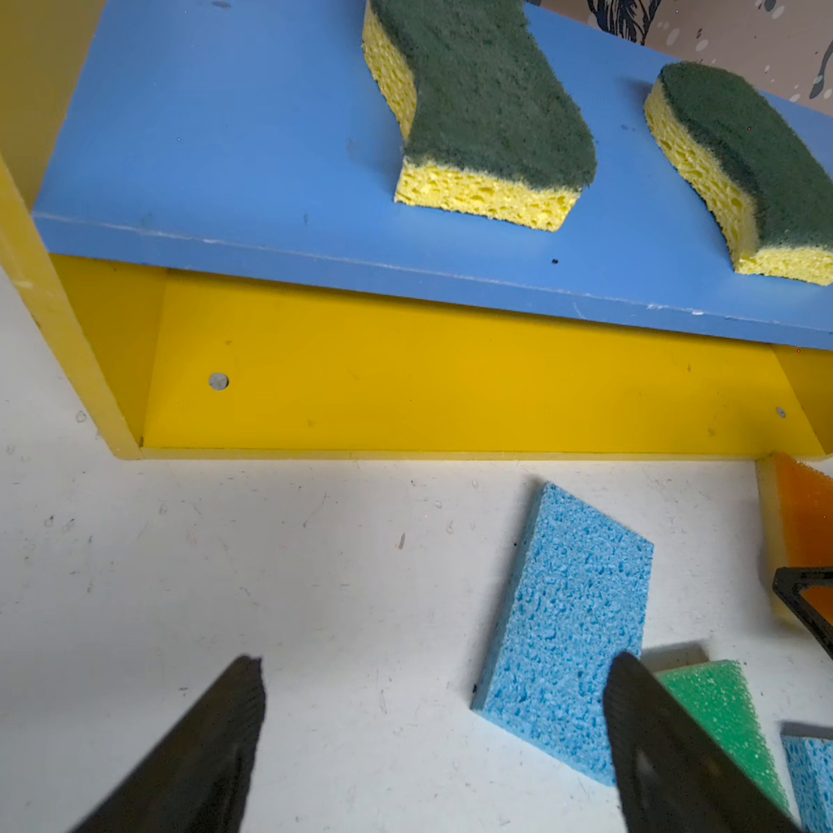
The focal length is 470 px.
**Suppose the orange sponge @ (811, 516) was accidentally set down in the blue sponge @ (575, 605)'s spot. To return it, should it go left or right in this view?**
right

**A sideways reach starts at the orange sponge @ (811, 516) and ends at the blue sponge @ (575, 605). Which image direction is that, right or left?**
left

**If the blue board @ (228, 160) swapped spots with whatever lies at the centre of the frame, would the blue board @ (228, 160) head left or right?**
right

